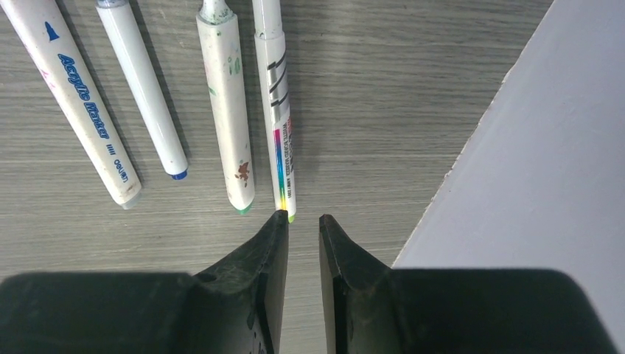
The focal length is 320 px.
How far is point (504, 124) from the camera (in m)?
0.154
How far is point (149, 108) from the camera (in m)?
0.115
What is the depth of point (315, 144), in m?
0.149
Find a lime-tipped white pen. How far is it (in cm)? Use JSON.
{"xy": [217, 23], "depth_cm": 9.7}
